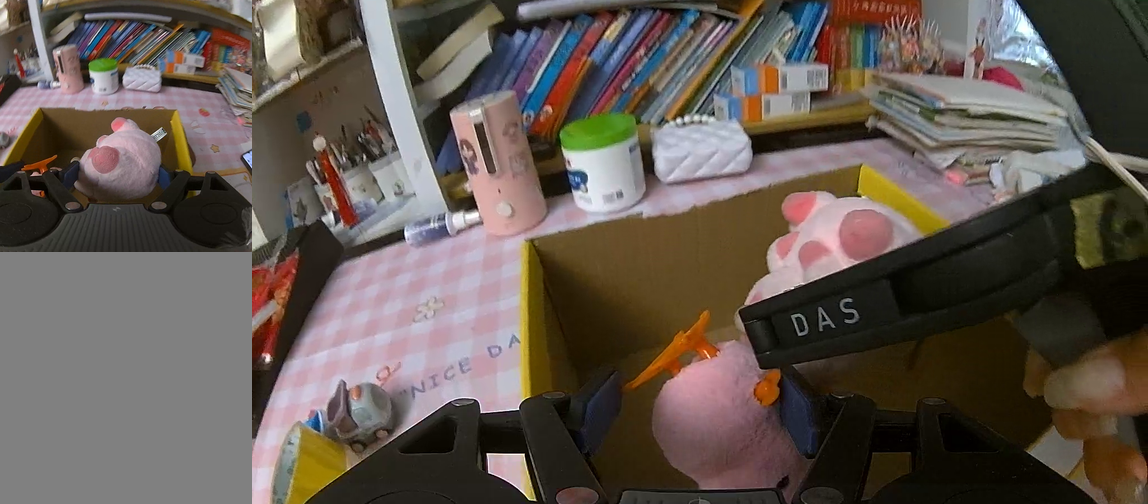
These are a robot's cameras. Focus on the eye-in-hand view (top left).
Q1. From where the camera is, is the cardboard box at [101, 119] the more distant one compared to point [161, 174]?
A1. Yep.

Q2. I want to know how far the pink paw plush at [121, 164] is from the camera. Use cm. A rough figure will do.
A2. 11 centimeters.

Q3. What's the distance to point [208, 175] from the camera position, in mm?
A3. 81 millimeters.

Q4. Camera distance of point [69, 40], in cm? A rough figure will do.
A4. 50 centimeters.

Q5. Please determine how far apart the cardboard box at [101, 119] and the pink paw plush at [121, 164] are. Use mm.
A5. 133 millimeters.

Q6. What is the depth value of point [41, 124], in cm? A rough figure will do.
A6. 23 centimeters.

